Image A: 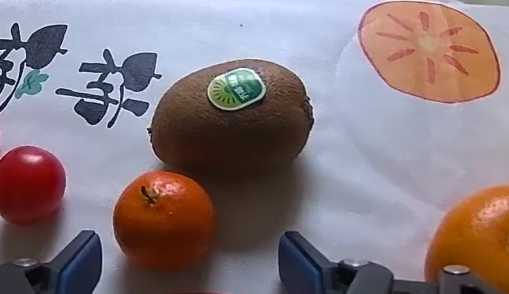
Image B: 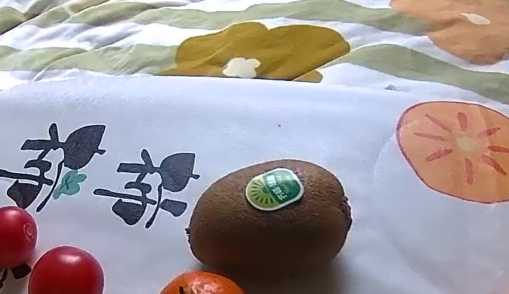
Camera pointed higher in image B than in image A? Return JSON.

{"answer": "yes"}

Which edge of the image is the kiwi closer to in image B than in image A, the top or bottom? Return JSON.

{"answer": "bottom"}

